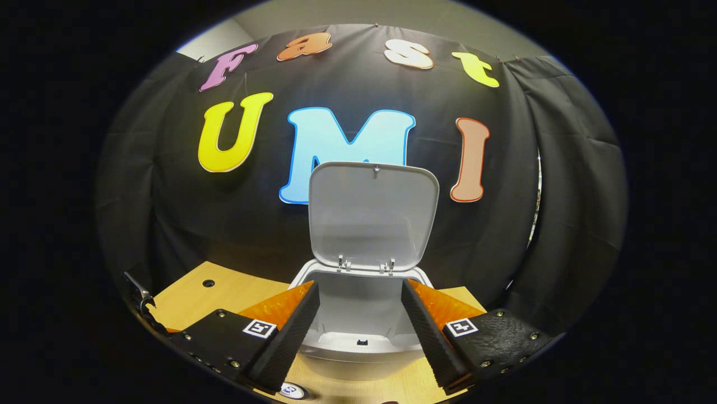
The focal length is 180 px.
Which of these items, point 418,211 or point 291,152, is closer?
point 418,211

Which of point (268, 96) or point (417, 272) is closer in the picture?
point (417, 272)

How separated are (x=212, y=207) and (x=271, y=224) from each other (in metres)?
0.230

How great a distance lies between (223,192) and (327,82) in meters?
0.449

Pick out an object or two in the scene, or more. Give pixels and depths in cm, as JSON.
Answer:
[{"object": "bin", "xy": [361, 325], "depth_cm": 33.7}]

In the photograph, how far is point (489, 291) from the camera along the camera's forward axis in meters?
0.593

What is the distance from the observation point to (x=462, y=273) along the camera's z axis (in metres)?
0.570

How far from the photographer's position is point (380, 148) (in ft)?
1.270

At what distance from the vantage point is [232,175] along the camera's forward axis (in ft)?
1.357

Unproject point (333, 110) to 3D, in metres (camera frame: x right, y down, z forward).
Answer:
(-0.052, -0.297, 0.369)

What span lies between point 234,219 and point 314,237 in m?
0.371

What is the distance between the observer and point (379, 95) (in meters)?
0.363

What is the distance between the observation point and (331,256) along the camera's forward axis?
259mm

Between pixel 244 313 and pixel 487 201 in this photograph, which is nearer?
pixel 244 313

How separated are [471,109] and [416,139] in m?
0.240

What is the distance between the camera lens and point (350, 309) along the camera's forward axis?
308 millimetres

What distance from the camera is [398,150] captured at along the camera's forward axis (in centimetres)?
39.0

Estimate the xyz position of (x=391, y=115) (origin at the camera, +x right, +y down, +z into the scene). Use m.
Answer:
(0.085, -0.280, 0.367)
